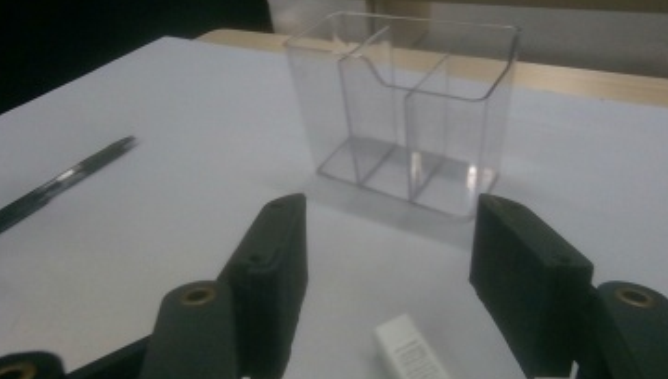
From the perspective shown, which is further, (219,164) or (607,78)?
(607,78)

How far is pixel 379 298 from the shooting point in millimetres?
220

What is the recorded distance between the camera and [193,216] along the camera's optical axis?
0.30 m

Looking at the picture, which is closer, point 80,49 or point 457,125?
point 457,125

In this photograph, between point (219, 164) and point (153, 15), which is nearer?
point (219, 164)

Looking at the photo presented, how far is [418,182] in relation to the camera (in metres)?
0.27

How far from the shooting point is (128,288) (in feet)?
0.84

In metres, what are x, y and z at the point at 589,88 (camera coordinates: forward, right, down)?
(0.388, 0.254, -0.101)

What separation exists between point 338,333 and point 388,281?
0.136 ft

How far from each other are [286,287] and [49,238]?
30.5 cm

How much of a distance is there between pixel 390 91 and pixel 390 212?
81 mm

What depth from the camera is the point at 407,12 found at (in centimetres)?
197.5

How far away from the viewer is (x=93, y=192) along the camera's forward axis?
0.34 metres

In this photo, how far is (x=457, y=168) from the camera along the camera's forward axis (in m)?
0.24

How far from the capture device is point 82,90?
1.691 feet

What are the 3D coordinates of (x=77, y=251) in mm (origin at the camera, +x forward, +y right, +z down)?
(289, -179, 44)

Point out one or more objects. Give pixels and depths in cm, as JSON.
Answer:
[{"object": "organiser", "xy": [407, 114], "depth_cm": 22.8}]

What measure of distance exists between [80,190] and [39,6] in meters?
0.85
